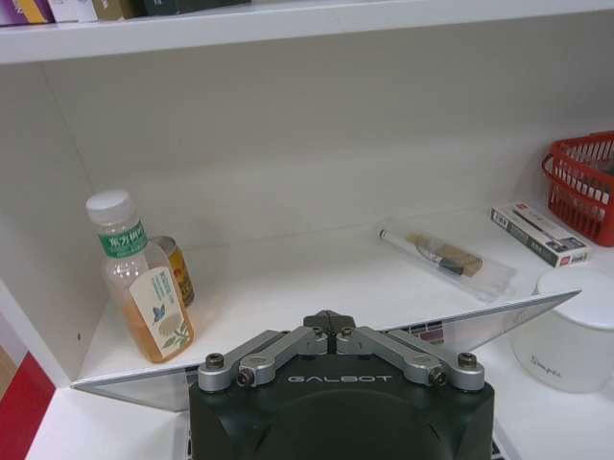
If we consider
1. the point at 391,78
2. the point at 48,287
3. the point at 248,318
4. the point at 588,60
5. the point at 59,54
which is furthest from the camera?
the point at 588,60

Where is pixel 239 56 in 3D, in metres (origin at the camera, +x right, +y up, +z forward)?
(-0.088, 0.228, 0.473)

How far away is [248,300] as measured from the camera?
51.3cm

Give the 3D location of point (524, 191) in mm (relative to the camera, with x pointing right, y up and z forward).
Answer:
(381, 81, 667)

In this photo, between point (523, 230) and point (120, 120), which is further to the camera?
point (523, 230)

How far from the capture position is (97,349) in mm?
453

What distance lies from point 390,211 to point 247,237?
0.245m

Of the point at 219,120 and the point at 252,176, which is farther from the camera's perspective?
the point at 252,176

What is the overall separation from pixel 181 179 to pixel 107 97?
0.139m

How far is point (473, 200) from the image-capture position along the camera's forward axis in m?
0.663

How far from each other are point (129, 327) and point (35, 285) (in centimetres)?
9.8

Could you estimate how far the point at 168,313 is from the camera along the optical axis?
408 millimetres

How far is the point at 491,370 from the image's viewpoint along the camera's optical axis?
15.67 inches

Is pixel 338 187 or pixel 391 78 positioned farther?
pixel 338 187

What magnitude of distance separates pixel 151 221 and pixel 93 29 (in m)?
0.372

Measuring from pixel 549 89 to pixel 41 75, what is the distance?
69.3 centimetres

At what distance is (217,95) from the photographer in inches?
19.46

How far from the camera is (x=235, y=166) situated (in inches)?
21.76

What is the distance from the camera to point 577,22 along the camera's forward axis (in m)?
0.523

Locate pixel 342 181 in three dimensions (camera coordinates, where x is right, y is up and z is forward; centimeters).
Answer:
(5.1, 8.7, 59.7)

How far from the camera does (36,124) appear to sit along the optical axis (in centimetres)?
41.7

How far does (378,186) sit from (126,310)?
1.337 feet

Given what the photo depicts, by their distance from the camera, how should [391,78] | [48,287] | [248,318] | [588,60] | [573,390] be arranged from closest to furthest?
[573,390], [48,287], [248,318], [391,78], [588,60]
